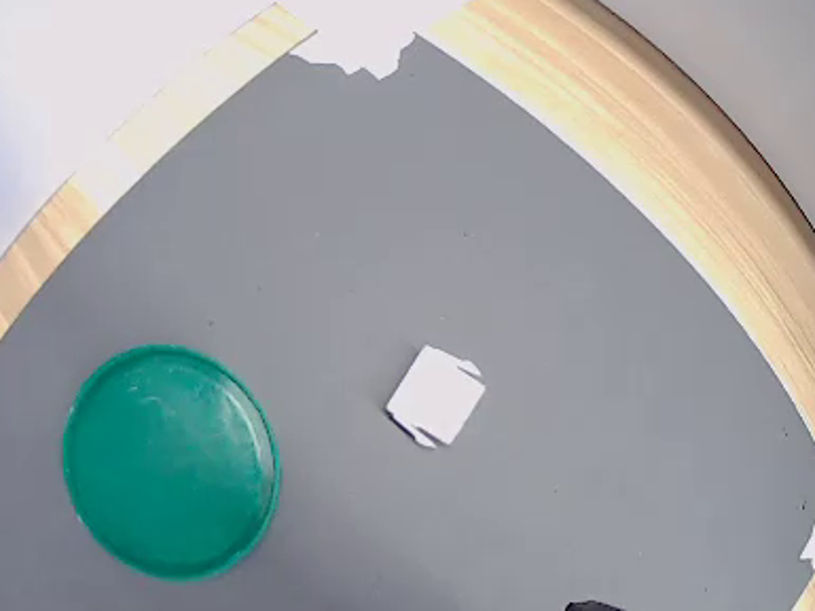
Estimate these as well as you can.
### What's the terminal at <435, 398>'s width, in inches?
1.0 inches

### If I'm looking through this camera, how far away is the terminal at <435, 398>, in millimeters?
197 millimeters

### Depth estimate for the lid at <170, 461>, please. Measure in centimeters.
19.9 centimeters

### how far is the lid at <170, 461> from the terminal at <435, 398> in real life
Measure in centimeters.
9.5 centimeters

